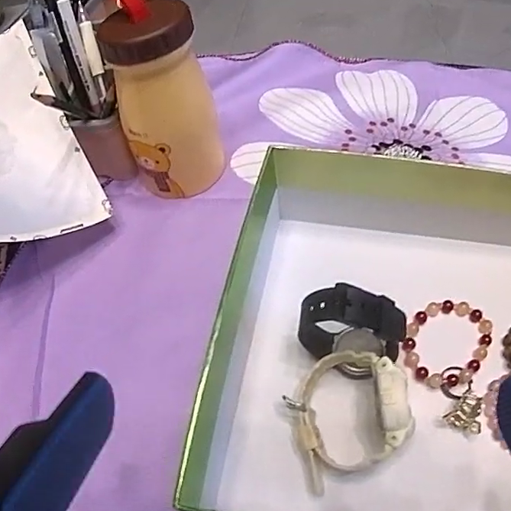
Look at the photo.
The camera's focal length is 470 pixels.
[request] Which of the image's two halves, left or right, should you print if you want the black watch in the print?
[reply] Right.
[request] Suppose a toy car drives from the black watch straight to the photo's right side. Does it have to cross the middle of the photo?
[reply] No.
